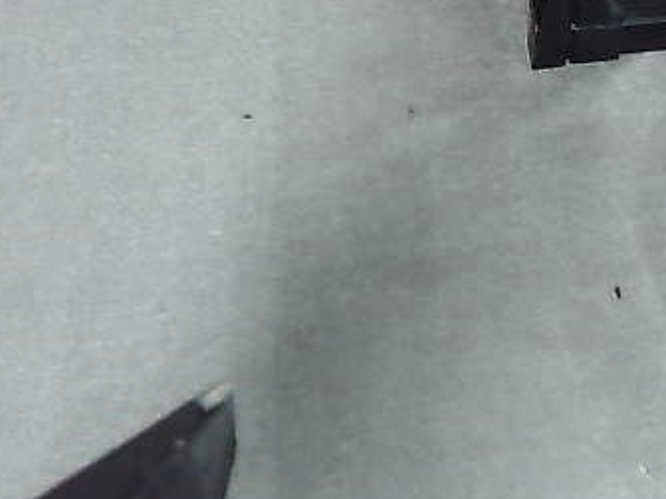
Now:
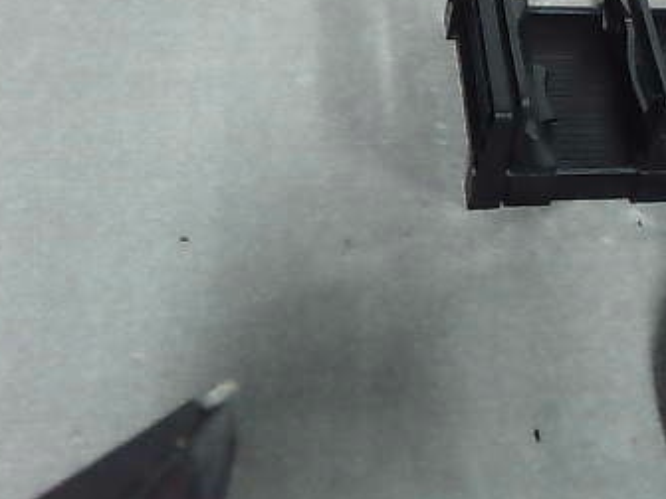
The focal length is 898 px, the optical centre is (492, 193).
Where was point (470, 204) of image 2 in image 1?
[535, 64]
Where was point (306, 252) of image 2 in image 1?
[370, 122]
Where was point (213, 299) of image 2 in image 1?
[282, 174]
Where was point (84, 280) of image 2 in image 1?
[153, 162]
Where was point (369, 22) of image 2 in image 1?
out of view
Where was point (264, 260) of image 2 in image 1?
[329, 132]
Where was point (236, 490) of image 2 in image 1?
[322, 357]
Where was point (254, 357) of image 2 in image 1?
[328, 229]
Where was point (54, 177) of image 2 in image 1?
[113, 61]
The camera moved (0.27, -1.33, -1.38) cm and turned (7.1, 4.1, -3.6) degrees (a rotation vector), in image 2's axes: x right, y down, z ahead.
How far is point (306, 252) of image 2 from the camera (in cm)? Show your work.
In image 1: (370, 122)
Lens distortion: small
Corrected for the turn = (370, 122) rotated by (-7.1, -4.1, 3.6) degrees = (305, 224)
Shift in y = 224 - 252 = -28 px
Pixels from centre = 224 - 193 = 31 px
Depth = (focal length · move down - pixels from centre · move ahead) / shift = (898 · (-1.33) - 31 · (-1.38)) / (-28) = (-1194.34 - (-42.78)) / (-28) = -1151.56 / (-28) = 41.1 cm
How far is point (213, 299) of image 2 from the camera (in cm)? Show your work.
In image 1: (282, 174)
Lens distortion: small
Corrected for the turn = (282, 174) rotated by (-7.1, -4.1, 3.6) degrees = (210, 271)
Shift in y = 271 - 299 = -28 px
Pixels from centre = 271 - 193 = 78 px
Depth = (focal length · move down - pixels from centre · move ahead) / shift = (898 · (-1.33) - 78 · (-1.38)) / (-28) = (-1194.34 - (-107.64)) / (-28) = -1086.7 / (-28) = 38.8 cm
